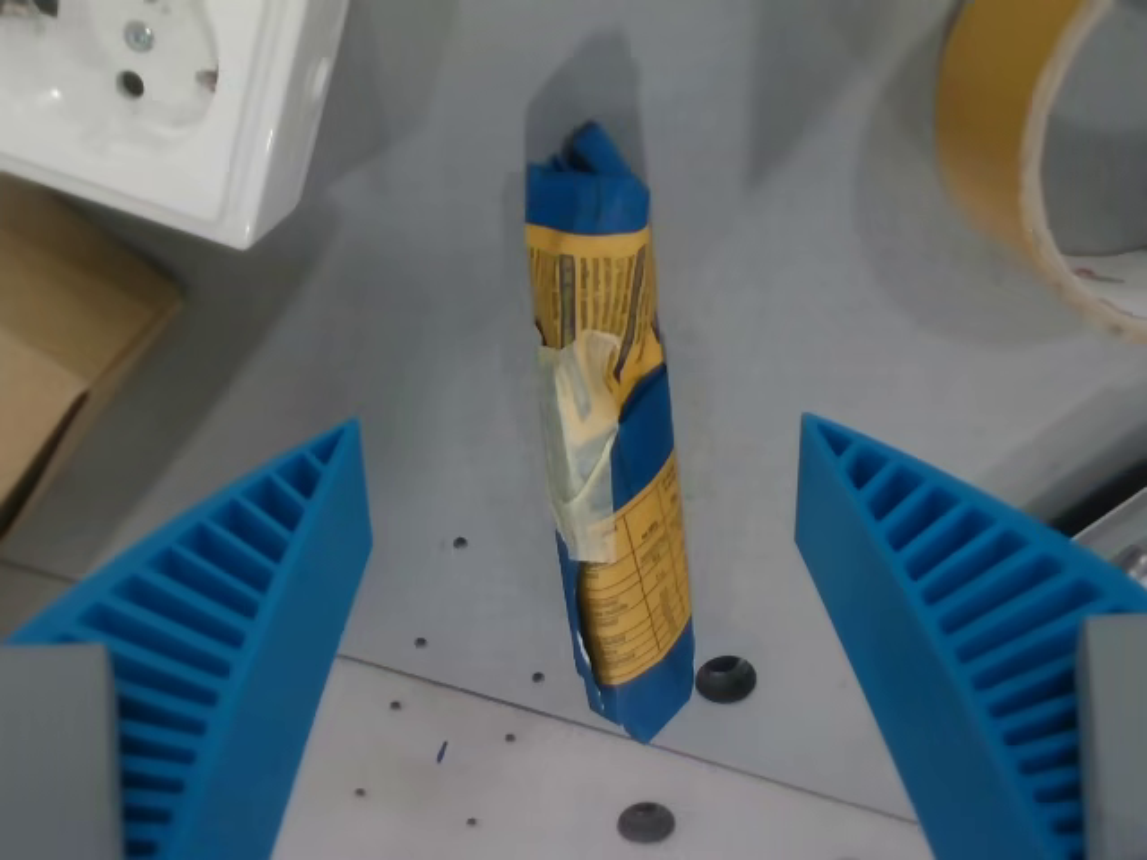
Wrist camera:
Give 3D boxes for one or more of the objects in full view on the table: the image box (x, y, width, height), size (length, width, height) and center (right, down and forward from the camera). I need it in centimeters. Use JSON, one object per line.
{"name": "blue and yellow wrapper", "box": [525, 124, 169, 618], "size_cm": [14.9, 3.1, 3.6], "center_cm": [1.0, 0.5, 26.4]}

